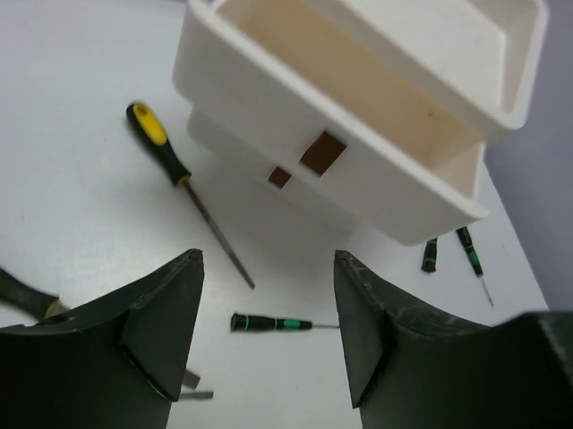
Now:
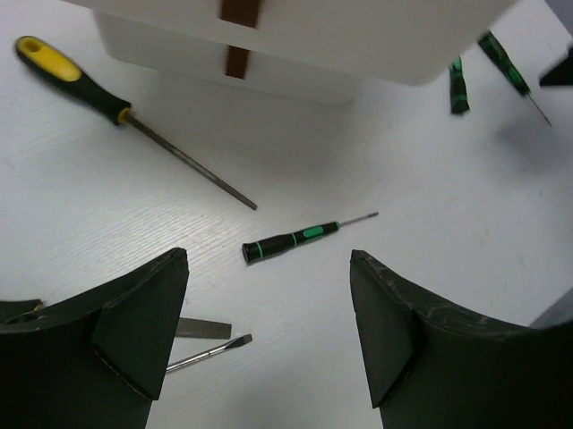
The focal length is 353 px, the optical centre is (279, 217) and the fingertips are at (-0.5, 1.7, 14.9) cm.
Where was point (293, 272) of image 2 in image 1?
[265, 352]
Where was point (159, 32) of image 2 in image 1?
[236, 137]
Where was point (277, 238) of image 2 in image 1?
[263, 318]
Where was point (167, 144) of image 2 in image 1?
[206, 213]
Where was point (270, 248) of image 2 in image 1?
[255, 324]
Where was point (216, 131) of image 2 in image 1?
[244, 217]
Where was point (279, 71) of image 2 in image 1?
[308, 194]
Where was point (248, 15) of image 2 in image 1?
[318, 169]
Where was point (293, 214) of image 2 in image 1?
[279, 303]
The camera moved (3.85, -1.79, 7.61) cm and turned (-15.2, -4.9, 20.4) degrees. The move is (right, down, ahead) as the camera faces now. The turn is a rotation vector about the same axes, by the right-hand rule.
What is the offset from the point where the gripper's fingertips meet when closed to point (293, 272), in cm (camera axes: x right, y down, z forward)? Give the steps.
Match in image 1: (265, 352)
Lens distortion: small
Corrected for the turn = (265, 352) rotated by (15.2, 4.9, -20.4) degrees = (324, 246)
Disparity in x = 324 - 293 = 31 px
Pixels from centre = 324 - 279 = 45 px
Depth = (focal length * move right - pixels from centre * move ahead) / disparity = (353 * 3.85 - 45 * 7.61) / 31 = (1359.05 - 342.45) / 31 = 1016.6 / 31 = 32.8 cm
Right of the camera = (x - centre x) * depth / focal length = (293 - 279) * 32.8 / 353 = 1.3 cm
Down from the camera = (y - centre y) * depth / focal length = (272 - 217) * 32.8 / 353 = 5.1 cm
From the fingertips = (right, down, depth) - fingertips = (1.3, 5.1, 32.8) - (-0.5, 1.7, 14.9) = (1.8, 3.4, 17.9) cm
Between the fingers? no
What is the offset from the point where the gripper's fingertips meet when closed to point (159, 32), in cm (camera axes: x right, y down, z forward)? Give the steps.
Match in image 1: (236, 137)
Lens distortion: small
Corrected for the turn = (236, 137) rotated by (15.2, 4.9, -20.4) degrees = (219, 50)
Disparity in x = 219 - 159 = 60 px
Pixels from centre = 219 - 279 = -60 px
Depth = (focal length * move right - pixels from centre * move ahead) / disparity = (353 * 3.85 - (-60) * 7.61) / 60 = (1359.05 - (-456.6)) / 60 = 1815.65 / 60 = 30.3 cm
Right of the camera ~ -10.4 cm
Down from the camera ~ -16.1 cm
From the fingertips = (right, down, depth) - fingertips = (-10.4, -16.1, 30.3) - (-0.5, 1.7, 14.9) = (-9.9, -17.8, 15.4) cm
Between the fingers? no
